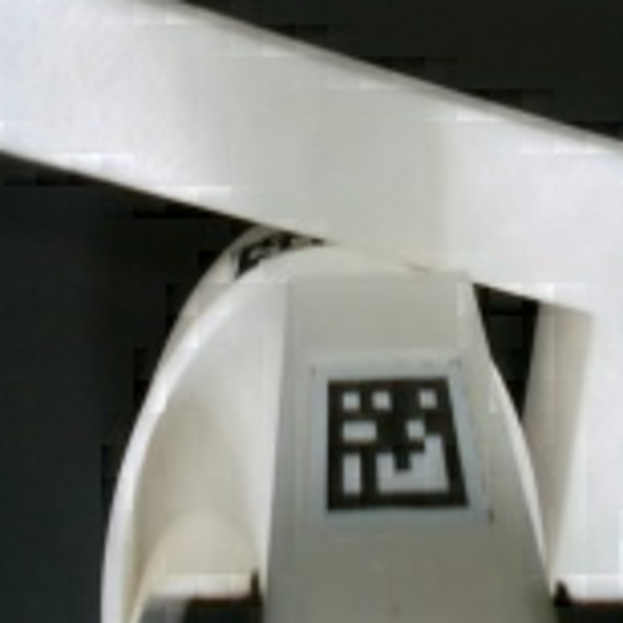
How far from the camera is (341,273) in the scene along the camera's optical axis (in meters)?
0.133

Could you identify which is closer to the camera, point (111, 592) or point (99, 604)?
point (111, 592)

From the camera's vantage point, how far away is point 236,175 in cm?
13.1

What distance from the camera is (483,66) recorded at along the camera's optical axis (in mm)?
157

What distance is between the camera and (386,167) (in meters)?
0.130

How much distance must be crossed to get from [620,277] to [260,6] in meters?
0.090

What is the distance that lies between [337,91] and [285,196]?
16 mm

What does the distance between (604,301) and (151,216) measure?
0.108 meters

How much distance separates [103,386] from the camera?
0.557 feet

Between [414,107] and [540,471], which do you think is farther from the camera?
[540,471]

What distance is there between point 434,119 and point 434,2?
1.32 inches

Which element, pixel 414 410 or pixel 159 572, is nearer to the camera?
pixel 414 410

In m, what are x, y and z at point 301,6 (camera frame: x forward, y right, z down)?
(0.155, -0.002, -0.042)

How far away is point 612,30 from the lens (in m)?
0.155

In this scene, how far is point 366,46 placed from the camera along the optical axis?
15.6cm

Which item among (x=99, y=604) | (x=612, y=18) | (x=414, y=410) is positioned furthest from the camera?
(x=99, y=604)

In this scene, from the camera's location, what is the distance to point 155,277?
165 mm

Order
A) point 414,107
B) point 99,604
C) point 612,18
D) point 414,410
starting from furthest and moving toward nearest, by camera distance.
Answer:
point 99,604, point 612,18, point 414,107, point 414,410

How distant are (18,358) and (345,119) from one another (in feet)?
0.310

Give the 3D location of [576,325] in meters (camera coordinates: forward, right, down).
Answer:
(0.141, 0.060, 0.002)

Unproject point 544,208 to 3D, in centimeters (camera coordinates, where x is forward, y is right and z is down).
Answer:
(13.2, 4.9, -1.2)

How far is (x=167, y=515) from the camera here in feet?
0.534
